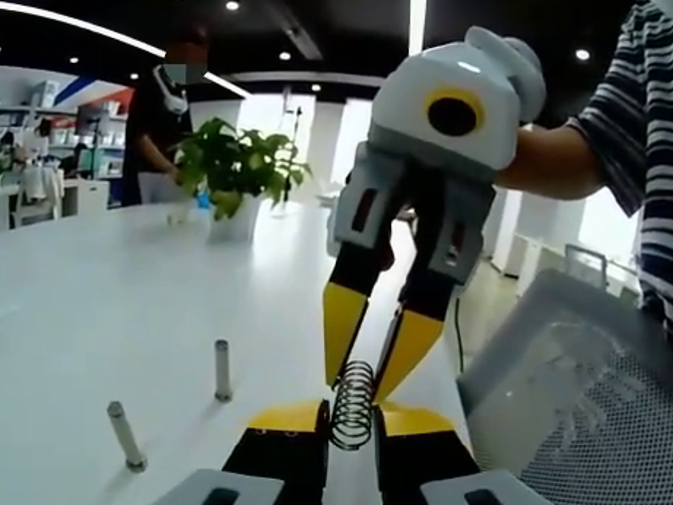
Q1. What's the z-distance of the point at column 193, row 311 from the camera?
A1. The depth is 38.5 centimetres.

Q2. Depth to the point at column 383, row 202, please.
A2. The camera is 15.5 centimetres from the point at column 383, row 202.

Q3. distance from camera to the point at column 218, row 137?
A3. About 73.4 centimetres.

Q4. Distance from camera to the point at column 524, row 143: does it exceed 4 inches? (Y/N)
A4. Y

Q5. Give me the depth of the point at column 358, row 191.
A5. Around 15.7 centimetres.

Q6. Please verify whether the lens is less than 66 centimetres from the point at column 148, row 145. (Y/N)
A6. N

